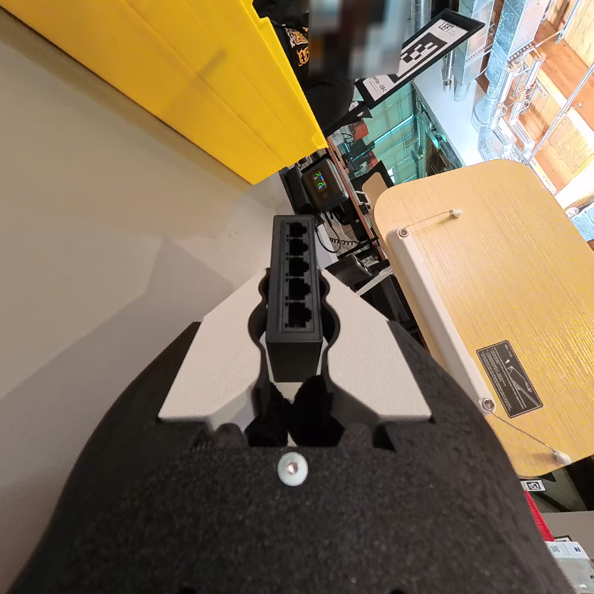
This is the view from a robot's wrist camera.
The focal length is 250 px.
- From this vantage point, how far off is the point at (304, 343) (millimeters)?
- 100 mm
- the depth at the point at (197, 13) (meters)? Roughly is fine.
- 0.15 m
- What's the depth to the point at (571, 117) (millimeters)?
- 2980 mm
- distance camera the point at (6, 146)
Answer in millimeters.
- 106 mm
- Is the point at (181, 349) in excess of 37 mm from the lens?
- yes
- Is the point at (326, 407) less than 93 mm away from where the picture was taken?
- no
